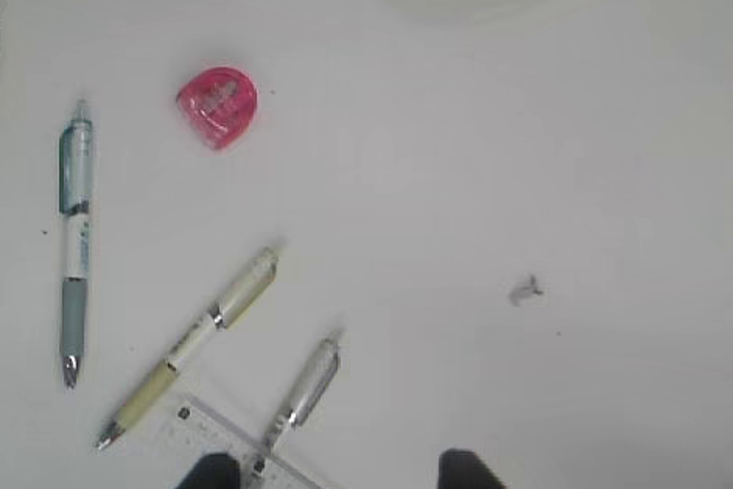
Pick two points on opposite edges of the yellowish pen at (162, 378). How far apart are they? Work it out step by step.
Real size ≈ 13.8 cm
Edges: (98, 449), (276, 255)
Apparent size = √((276 - 98)² + (449 - 255)²) = 263 px
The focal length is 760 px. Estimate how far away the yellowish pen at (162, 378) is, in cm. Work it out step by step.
Distance = focal length · real size / apparent size = 760 · 13.8 / 263 = 39.9 cm
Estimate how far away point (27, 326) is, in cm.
39.0
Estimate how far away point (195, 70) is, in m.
0.429
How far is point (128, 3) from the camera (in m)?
0.422
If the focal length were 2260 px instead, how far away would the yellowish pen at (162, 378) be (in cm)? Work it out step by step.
Distance = focal length · real size / apparent size = 2260 · 13.8 / 263 = 118.6 cm
